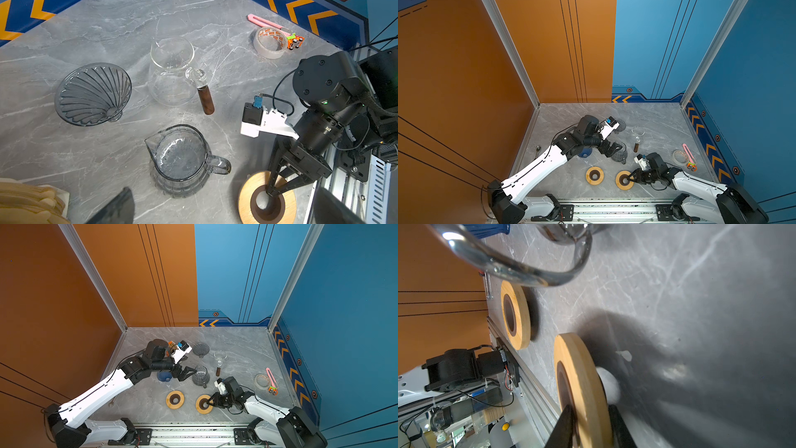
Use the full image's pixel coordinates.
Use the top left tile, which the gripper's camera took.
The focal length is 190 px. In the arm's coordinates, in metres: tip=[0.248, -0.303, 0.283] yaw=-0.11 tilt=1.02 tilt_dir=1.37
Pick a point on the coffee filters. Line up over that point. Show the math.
Coffee filters: pixel (9, 205)
Where the gripper would land: (198, 210)
Error right in the picture: about -0.239 m
Error up in the picture: about 0.004 m
Picture right, in the arm's axes = (cos(yaw), sin(yaw)) = (cos(-0.11), sin(-0.11)) = (0.994, -0.110)
Picture up, in the arm's axes = (-sin(yaw), cos(yaw)) = (0.110, 0.994)
Move = error right * picture right + error up * picture up = -0.239 * (0.994, -0.110) + 0.004 * (0.110, 0.994) = (-0.237, 0.030) m
Goal = tip + move = (0.248, -0.303) + (-0.237, 0.030) = (0.011, -0.273) m
Distance to move = sqrt((-0.237)^2 + 0.030^2) = 0.239 m
Lined up already (within 0.02 m)? 0.239 >= 0.02, so no
